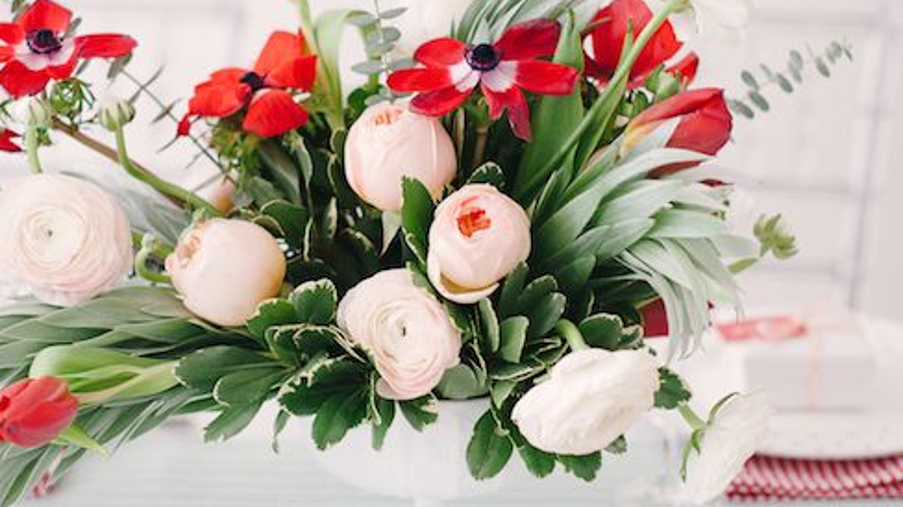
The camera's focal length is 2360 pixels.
Query: Figure out whether the white gift box @ x=805, y=359 or the white pedestal compote vase is nearer the camera.
Result: The white pedestal compote vase
Query: Tell me the distance between the white gift box @ x=805, y=359 and the white pedestal compote vase @ x=428, y=491.
Result: Around 0.54 m
